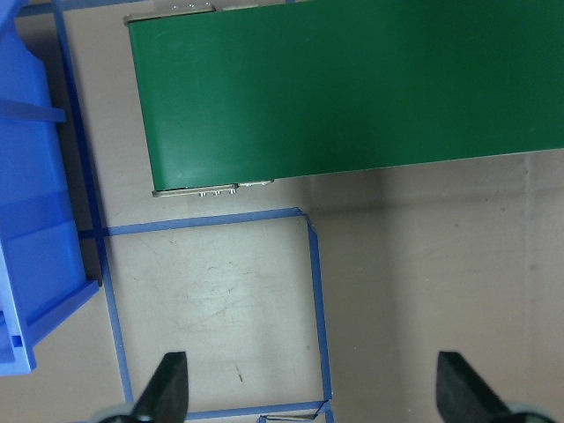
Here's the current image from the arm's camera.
> is the spot at 321,388 further away than 200 millimetres from cam
Yes or no?
yes
> If I'm looking through this camera, how far away is the spot at 95,55?
around 426 millimetres
> What's the as-the-crow-flies distance from the spot at 95,55 to the spot at 370,33?
around 281 millimetres
> How much distance lies between the spot at 466,244 and the spot at 39,398, point to point?
around 541 millimetres
